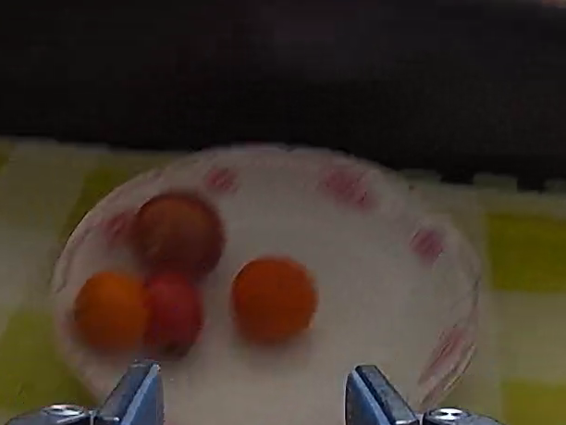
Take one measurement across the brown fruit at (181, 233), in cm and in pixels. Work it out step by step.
Real size ~ 4.1 cm
Edges: (131, 225), (224, 240)
Apparent size = sqrt((224 - 131)**2 + (240 - 225)**2) = 94 px
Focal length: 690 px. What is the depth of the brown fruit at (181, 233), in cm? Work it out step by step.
Depth = focal length * real size / apparent size = 690 * 4.1 / 94 = 30.1 cm
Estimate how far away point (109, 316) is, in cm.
25.2
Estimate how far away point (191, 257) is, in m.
0.29
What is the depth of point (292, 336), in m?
0.29
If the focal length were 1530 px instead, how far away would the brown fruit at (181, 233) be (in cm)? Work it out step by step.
Depth = focal length * real size / apparent size = 1530 * 4.1 / 94 = 66.7 cm
